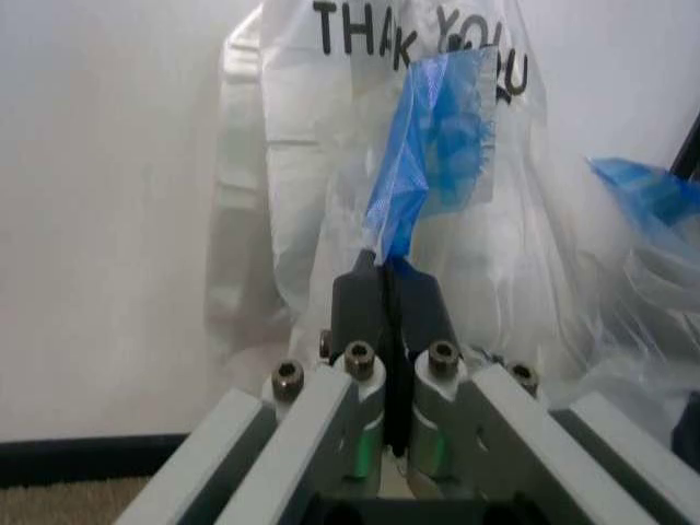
**Question:** please estimate depth for the spot at pixel (424, 347)
I need it in millimeters.
**Answer:** 97 mm

**Question:** How far from the camera would you say the spot at pixel (119, 86) is? I need it in millimeters.
**Answer:** 300 mm

**Question:** Looking at this photo, would you say the spot at pixel (403, 386) is nearer to the camera than the spot at pixel (121, 71)?
**Answer:** yes

**Question:** How far apart are the spot at pixel (619, 44) and the spot at pixel (403, 386) in real space, point to point? I need it in millimeters.
**Answer:** 531 mm

**Question:** For the log: distance between the spot at pixel (119, 86) and the spot at pixel (253, 135)? I need it in millimeters.
**Answer:** 115 mm

